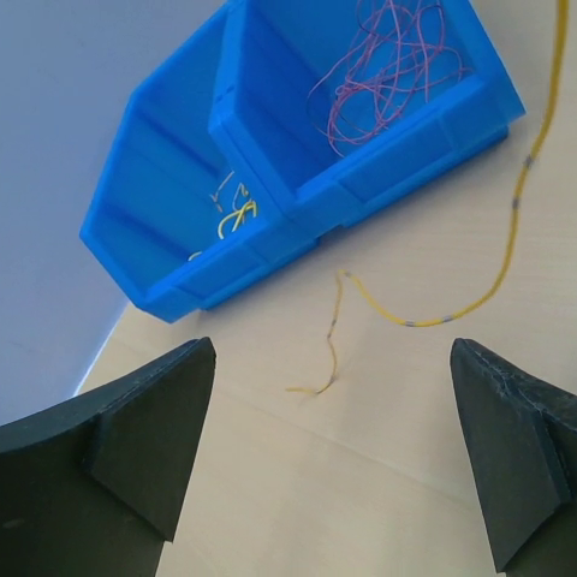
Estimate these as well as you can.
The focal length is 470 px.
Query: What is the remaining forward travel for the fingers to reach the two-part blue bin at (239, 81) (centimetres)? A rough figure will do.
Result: 22 cm
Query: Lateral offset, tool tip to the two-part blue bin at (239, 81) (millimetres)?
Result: left by 66 mm
